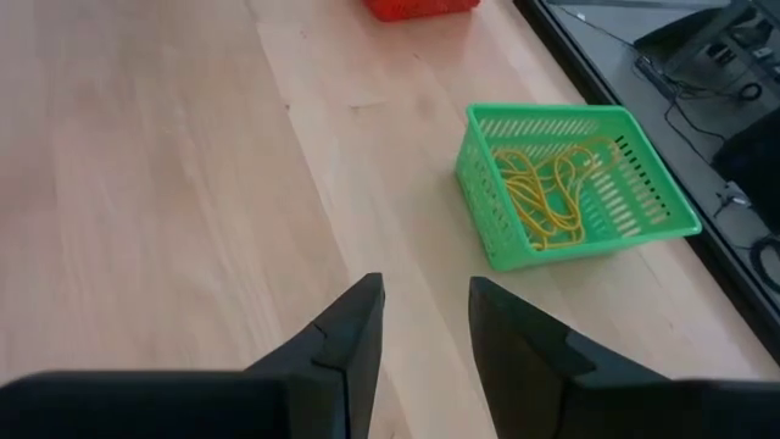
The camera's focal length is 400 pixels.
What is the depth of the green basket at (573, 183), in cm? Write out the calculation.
Actual size ≈ 15.1 cm
Edge pixels: (463, 192), (658, 157)
Size in the image = sqrt((658 - 463)^2 + (192 - 157)^2) = 198 px
Depth = focal length * actual size / size in the image = 400 * 15.1 / 198 = 30.5 cm
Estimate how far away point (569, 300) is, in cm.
28.1
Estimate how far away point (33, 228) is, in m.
0.204
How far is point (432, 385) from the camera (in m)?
0.225
